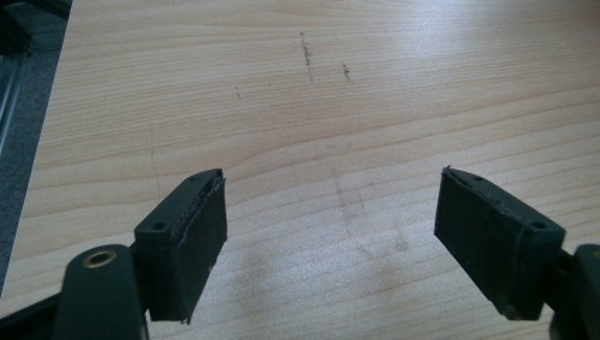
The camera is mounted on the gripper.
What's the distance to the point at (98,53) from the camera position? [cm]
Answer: 18.9 cm
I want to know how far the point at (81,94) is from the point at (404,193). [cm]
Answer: 18.4 cm
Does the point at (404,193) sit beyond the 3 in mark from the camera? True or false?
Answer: true
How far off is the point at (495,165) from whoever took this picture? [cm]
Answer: 15.0 cm
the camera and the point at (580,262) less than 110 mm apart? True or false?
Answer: true
